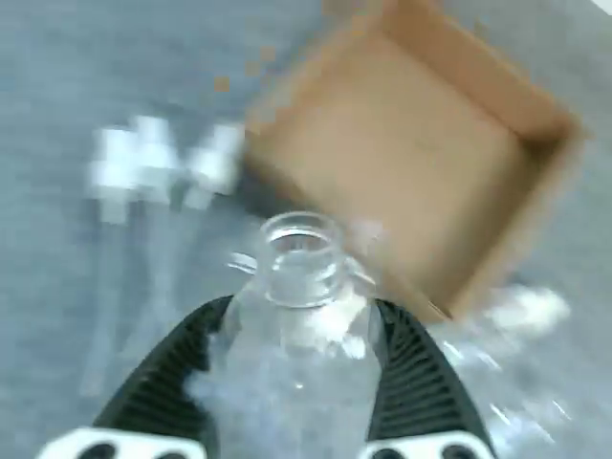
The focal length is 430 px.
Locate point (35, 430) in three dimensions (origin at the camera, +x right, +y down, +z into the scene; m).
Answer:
(-0.140, 0.100, 0.214)

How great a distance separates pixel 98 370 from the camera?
226 millimetres

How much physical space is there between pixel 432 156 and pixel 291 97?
102 mm

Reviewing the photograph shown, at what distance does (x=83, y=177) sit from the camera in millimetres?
252

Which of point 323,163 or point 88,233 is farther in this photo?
point 323,163

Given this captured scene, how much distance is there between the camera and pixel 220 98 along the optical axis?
0.277 metres

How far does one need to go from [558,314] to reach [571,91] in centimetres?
16.6

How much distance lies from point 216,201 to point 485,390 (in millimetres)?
193

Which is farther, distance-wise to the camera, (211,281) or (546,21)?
(546,21)

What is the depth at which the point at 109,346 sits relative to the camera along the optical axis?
0.754 ft

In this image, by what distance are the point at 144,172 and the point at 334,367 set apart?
0.606 feet

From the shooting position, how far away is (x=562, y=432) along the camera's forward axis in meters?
0.250

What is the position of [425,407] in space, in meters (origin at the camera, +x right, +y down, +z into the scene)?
(0.022, 0.036, 0.088)

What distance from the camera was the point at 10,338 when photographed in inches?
8.84

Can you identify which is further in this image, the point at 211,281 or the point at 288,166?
the point at 288,166

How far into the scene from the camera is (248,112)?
0.909 feet

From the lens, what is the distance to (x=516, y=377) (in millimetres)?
255

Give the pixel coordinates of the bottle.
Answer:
(301, 277)
